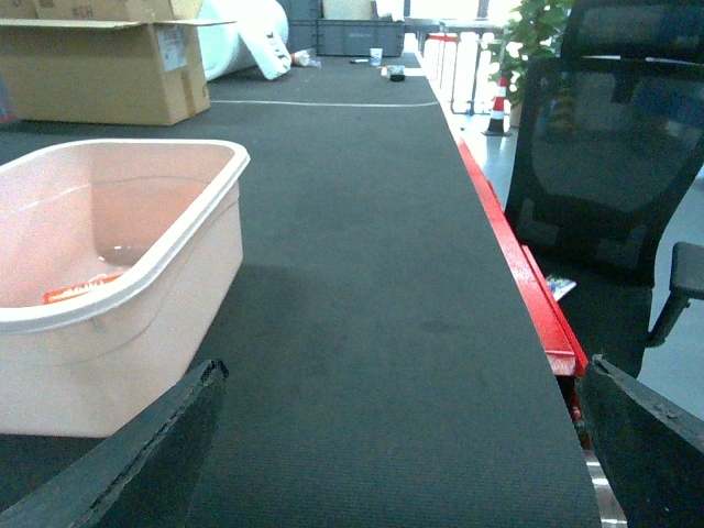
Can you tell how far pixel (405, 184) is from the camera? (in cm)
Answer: Looks like 83.0cm.
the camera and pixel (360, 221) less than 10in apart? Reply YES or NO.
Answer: NO
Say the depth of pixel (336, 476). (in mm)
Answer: Estimated at 316mm.
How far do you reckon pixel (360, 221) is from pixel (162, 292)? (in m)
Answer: Somewhere around 0.411m.
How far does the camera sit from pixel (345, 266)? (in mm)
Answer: Roughly 561mm.
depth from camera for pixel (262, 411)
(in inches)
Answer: That's 14.2in.
